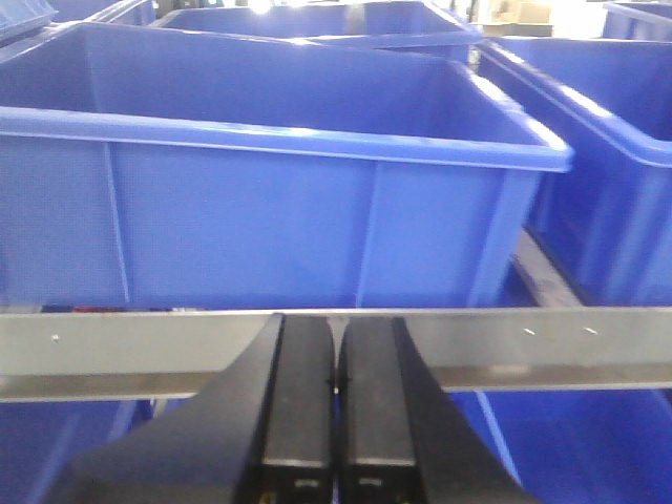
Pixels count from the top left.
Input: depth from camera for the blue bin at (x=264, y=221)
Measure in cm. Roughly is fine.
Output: approximately 40 centimetres
